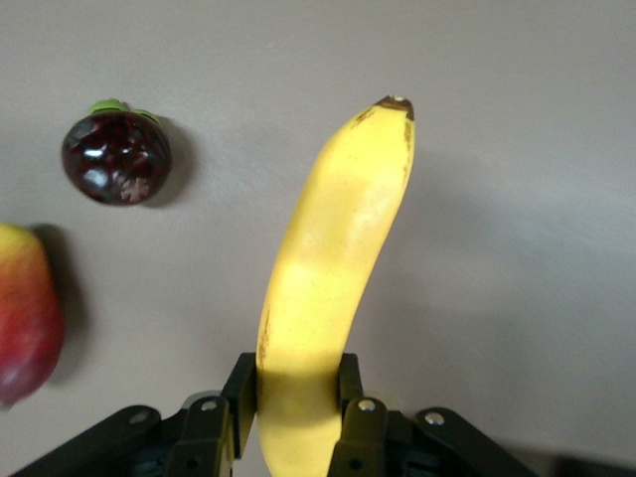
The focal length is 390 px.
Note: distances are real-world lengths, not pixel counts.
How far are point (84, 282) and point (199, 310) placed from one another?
0.088m

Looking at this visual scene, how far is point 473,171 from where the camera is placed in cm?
25.9

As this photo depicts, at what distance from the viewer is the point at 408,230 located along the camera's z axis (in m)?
0.267

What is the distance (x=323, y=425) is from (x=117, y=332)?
0.215 meters

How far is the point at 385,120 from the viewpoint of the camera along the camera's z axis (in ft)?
0.408

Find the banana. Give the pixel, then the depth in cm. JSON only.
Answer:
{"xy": [334, 269], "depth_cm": 12.5}

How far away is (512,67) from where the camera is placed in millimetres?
250

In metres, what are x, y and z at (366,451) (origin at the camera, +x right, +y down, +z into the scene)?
(0.010, 0.049, 0.089)

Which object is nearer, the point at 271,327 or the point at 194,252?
the point at 271,327

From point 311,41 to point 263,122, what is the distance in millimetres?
62

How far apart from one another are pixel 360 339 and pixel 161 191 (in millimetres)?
177

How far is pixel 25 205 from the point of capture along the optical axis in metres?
0.278

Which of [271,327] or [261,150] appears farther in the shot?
[261,150]

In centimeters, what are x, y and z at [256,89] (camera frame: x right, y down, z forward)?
(-4.4, -10.3, 26.0)

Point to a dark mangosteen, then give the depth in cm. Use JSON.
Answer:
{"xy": [117, 157], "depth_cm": 22.2}

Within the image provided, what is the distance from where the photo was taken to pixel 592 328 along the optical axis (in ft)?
0.882

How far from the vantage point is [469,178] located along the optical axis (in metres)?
0.260

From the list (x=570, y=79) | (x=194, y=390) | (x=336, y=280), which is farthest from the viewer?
(x=194, y=390)

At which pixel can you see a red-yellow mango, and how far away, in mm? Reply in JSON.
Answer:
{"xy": [25, 313], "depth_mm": 244}

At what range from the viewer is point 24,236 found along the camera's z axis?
251 mm
